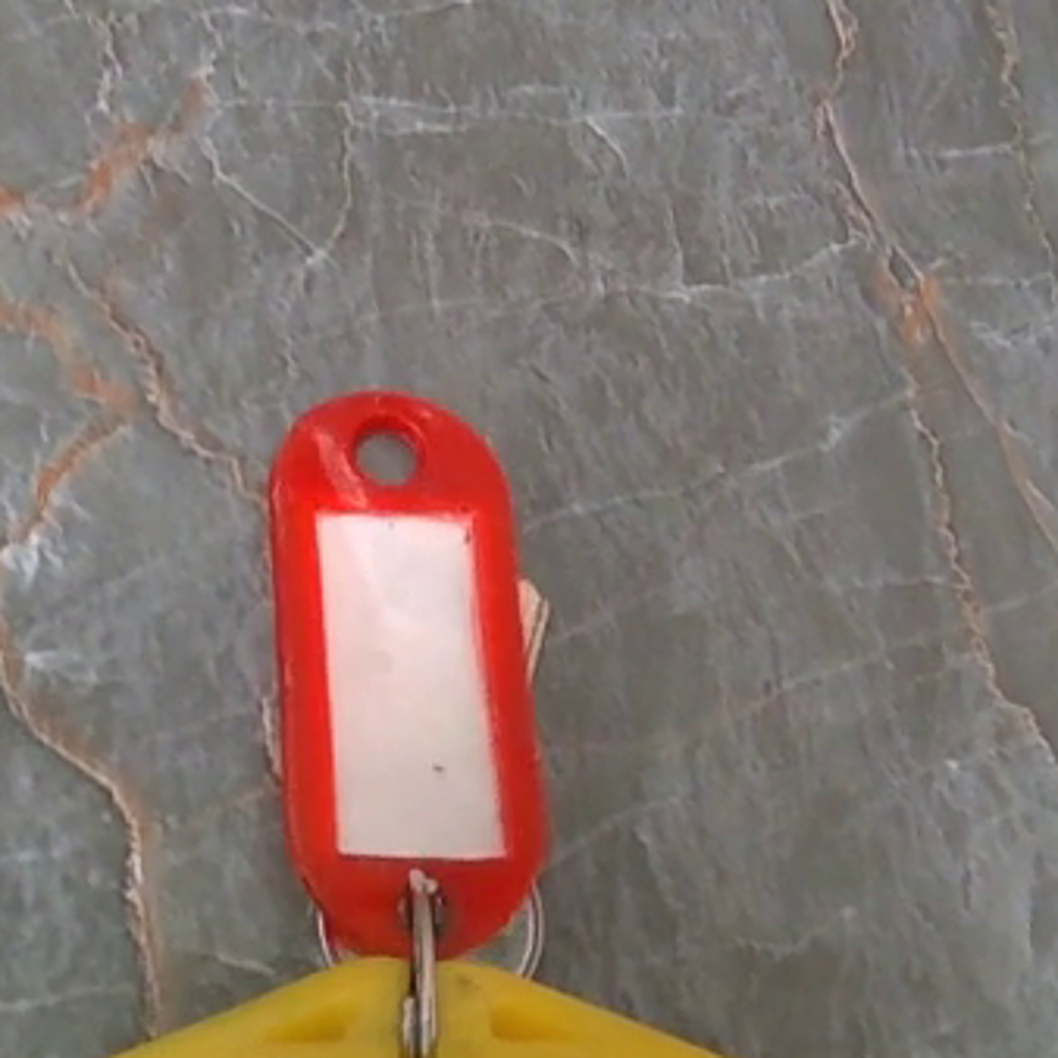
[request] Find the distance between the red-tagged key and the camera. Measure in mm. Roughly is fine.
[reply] 96 millimetres.
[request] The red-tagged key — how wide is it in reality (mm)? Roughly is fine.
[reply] 20 millimetres.
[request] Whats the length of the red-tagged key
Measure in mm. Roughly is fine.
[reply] 41 millimetres.
